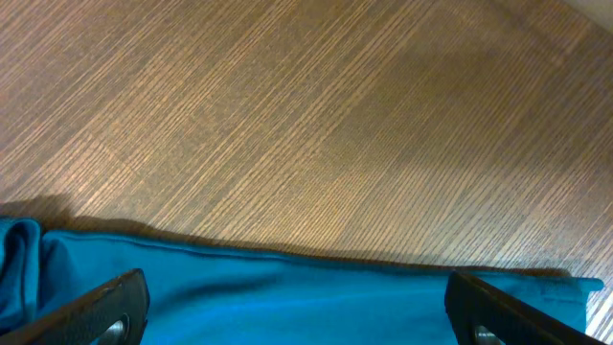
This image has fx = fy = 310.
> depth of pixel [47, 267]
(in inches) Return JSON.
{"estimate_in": 8.6}
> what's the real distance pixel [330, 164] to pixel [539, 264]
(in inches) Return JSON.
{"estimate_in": 6.5}
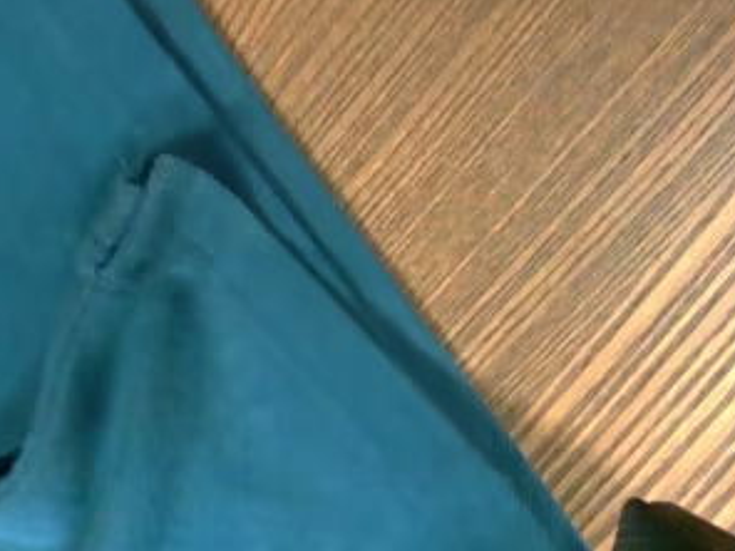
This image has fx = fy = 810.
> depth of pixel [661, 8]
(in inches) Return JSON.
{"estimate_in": 8.2}
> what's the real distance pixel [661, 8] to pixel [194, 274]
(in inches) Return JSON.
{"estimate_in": 5.4}
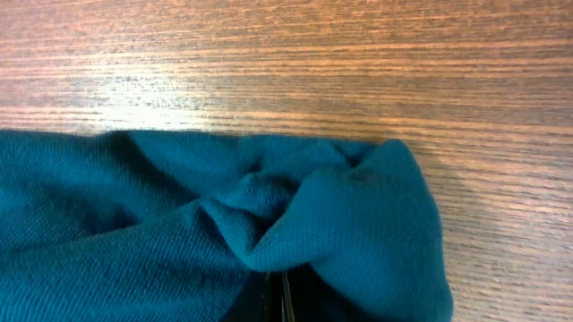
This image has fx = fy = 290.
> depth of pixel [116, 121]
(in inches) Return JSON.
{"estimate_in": 5.0}
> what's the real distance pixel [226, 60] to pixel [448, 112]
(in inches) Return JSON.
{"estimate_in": 3.3}
